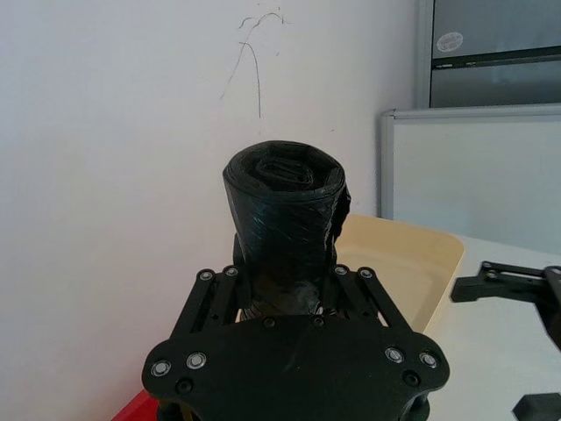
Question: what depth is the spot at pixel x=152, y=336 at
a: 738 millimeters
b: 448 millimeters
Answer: b

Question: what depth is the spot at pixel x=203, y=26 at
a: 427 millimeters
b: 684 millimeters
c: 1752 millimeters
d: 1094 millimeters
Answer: a

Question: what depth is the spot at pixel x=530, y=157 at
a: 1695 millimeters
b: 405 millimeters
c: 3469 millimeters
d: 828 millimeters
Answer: d

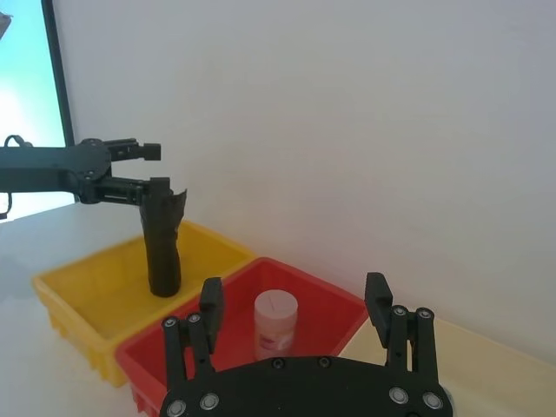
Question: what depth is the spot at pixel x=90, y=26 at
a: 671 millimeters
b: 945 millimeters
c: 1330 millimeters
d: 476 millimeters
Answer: a

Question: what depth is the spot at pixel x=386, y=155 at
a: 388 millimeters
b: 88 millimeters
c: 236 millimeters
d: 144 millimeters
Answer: a

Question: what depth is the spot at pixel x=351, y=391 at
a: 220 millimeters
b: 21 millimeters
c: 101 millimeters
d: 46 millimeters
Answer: c

